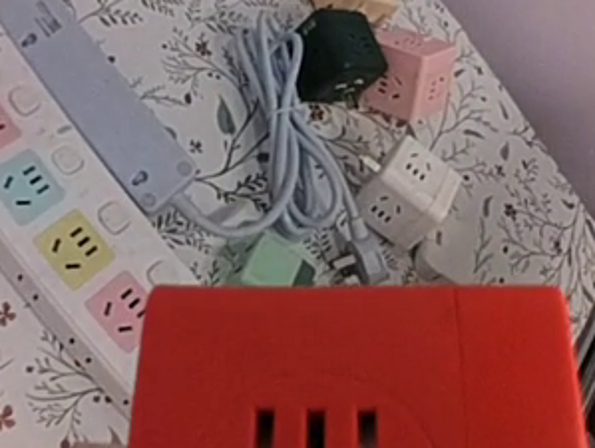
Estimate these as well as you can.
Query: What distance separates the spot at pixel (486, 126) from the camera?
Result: Roughly 27.0 in.
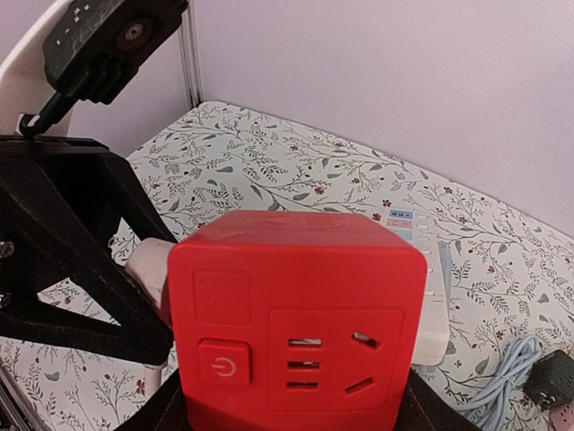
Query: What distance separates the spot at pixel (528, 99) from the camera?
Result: Roughly 14.9 in.
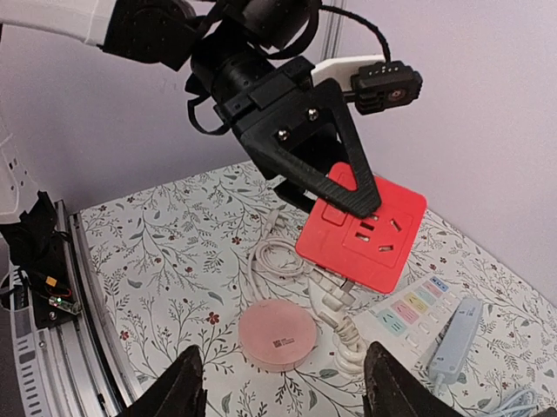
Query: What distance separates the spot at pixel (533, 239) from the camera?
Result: Roughly 18.9 in.
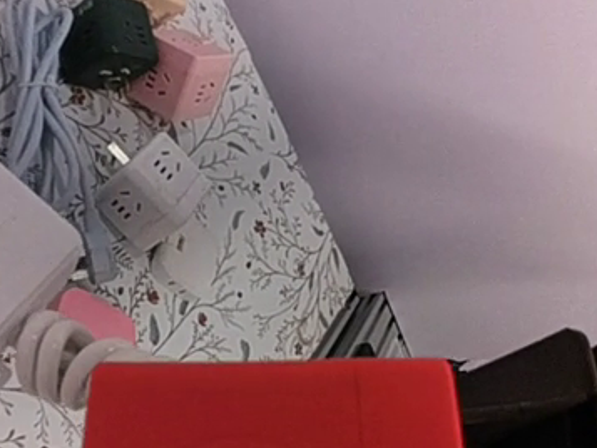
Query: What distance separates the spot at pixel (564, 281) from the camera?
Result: Roughly 27.2 in.
